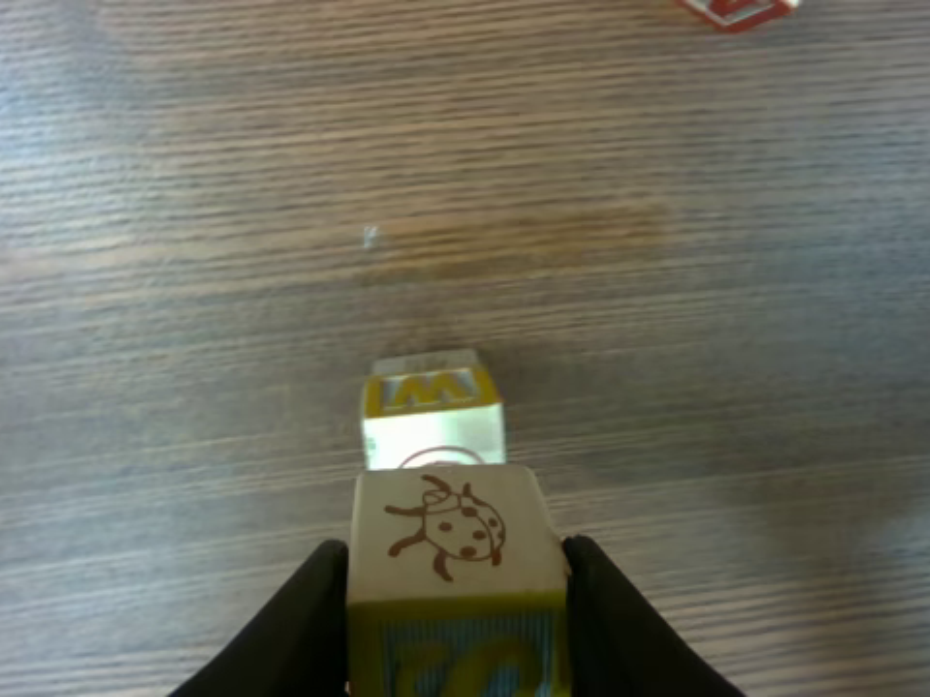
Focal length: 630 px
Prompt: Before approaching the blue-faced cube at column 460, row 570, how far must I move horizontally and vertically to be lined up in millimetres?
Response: right: 1, then up: 10

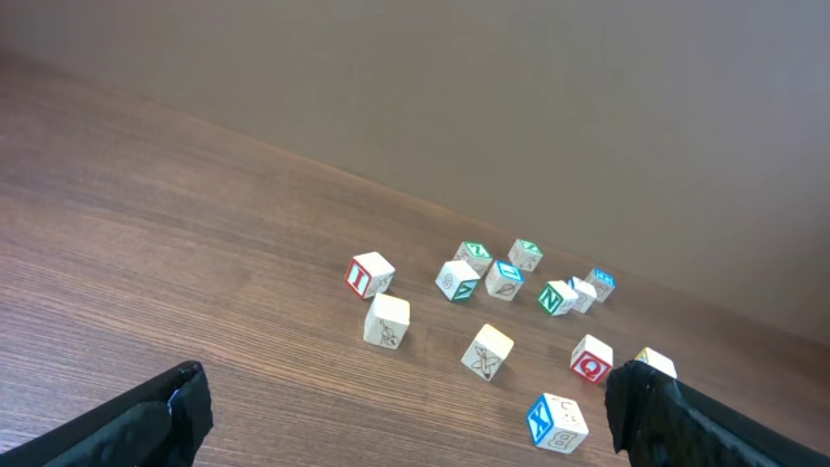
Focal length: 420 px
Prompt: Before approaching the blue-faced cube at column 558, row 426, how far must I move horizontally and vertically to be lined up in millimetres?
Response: right: 106, then down: 192

